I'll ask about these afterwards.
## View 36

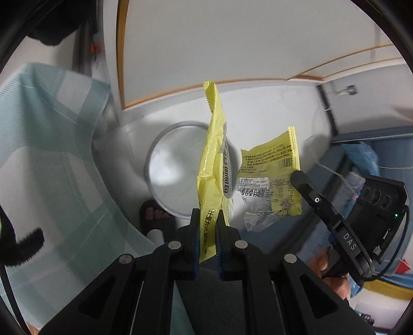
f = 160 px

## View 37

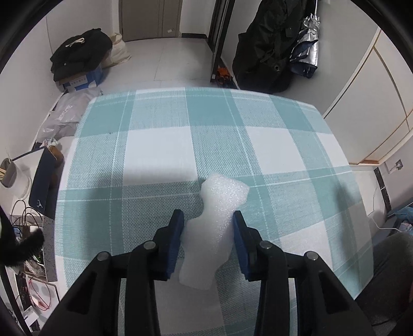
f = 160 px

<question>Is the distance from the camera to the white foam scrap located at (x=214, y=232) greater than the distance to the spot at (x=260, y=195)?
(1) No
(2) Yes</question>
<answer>(1)</answer>
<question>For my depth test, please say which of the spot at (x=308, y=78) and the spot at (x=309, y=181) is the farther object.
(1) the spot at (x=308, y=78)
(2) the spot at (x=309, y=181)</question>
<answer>(1)</answer>
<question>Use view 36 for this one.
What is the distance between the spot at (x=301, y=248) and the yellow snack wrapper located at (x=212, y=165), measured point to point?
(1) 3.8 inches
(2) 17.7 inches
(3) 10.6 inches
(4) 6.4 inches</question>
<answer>(2)</answer>
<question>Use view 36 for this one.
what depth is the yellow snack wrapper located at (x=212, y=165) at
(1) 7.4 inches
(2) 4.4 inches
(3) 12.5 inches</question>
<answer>(2)</answer>
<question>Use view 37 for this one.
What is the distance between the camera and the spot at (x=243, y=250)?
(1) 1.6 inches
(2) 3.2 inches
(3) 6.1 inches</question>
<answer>(2)</answer>
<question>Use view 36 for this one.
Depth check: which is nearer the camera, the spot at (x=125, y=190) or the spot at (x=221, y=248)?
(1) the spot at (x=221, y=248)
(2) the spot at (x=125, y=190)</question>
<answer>(1)</answer>
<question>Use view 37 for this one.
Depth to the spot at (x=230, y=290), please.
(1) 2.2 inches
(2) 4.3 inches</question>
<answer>(2)</answer>
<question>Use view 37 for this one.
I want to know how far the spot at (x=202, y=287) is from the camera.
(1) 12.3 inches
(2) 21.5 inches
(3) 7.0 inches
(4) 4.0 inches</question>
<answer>(4)</answer>
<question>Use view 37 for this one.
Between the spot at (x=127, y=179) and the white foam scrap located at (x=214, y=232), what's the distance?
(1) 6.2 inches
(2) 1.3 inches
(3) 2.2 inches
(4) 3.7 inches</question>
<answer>(4)</answer>
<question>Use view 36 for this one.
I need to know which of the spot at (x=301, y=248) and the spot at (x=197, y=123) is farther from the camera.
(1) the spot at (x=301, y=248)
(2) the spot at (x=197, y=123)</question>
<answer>(1)</answer>
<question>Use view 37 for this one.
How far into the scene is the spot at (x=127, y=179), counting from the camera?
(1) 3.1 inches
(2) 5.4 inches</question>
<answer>(2)</answer>
